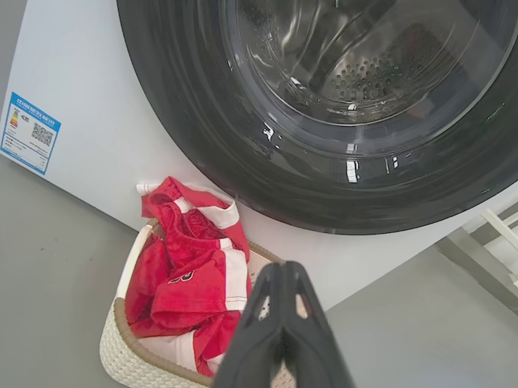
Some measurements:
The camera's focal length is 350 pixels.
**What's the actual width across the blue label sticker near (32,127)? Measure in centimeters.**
7.6 centimeters.

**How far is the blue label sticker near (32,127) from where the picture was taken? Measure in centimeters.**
47.2 centimeters.

